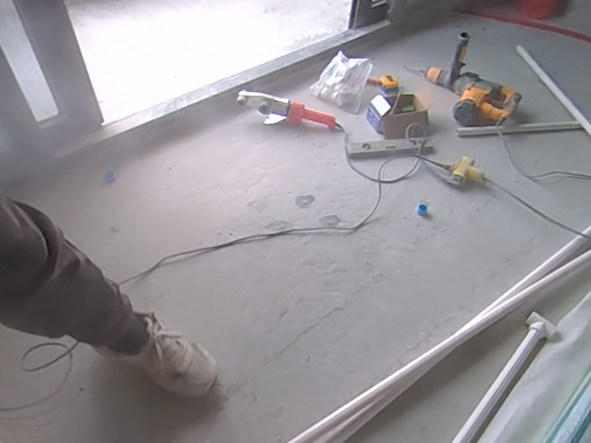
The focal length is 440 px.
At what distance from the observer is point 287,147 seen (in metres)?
1.509

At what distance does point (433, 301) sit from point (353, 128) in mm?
710

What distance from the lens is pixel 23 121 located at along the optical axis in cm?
117.5

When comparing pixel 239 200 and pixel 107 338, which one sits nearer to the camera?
pixel 107 338

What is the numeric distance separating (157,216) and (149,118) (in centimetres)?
34.9

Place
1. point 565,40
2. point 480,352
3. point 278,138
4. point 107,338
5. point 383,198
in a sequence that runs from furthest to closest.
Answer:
point 565,40 → point 278,138 → point 383,198 → point 480,352 → point 107,338

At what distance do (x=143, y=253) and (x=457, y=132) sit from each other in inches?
45.74

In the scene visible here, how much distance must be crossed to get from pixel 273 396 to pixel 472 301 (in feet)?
1.831

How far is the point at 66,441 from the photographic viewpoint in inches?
35.02

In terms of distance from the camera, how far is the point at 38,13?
3.535 ft

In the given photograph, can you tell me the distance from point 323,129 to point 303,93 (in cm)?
21.5

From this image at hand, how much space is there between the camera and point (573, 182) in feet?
4.888

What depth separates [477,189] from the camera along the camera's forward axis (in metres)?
1.428

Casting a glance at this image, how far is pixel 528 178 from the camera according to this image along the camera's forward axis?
149.1 cm

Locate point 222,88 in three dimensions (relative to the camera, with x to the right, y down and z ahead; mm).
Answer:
(-255, -467, 1557)

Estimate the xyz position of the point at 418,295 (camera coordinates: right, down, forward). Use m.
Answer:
(0.321, 0.194, 1.163)

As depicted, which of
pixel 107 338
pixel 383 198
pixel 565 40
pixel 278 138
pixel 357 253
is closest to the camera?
pixel 107 338

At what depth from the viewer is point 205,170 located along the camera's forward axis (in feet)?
4.671

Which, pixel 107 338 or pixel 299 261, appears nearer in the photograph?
pixel 107 338

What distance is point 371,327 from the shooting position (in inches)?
43.11

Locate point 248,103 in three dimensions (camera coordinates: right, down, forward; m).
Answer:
(-0.162, -0.411, 1.539)

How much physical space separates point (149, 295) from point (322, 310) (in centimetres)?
42.6

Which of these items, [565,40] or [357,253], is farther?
[565,40]
